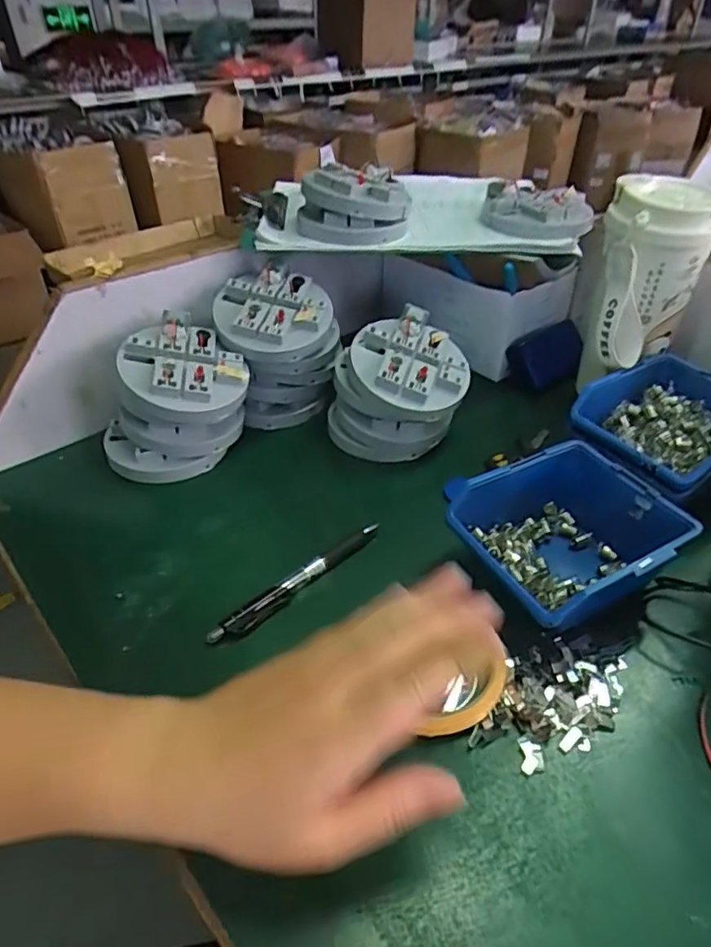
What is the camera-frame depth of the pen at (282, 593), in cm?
40.6
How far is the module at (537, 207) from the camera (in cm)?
57.2
